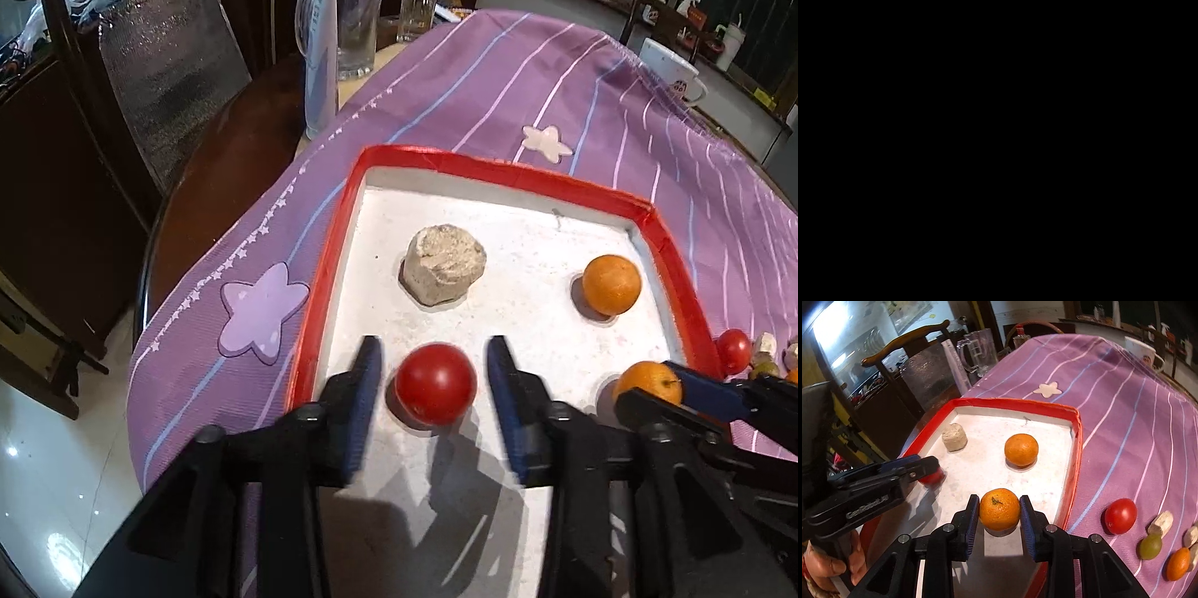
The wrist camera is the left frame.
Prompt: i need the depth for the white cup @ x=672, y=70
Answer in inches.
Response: 14.4

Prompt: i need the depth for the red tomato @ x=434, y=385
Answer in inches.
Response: 4.4

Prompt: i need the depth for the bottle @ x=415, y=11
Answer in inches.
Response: 17.0

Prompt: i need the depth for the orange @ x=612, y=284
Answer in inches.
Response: 6.3

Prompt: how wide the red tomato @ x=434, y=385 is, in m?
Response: 0.029

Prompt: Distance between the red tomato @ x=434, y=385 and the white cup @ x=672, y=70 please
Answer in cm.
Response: 53.6

